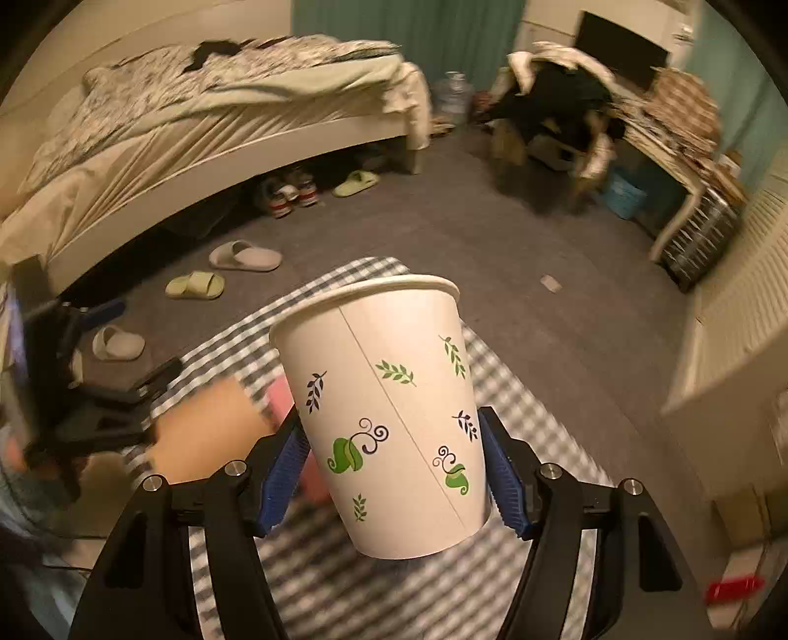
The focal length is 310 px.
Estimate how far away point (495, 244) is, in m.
1.214
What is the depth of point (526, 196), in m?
1.503
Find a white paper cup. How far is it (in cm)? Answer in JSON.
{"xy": [373, 356], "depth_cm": 8.4}
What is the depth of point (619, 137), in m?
1.021
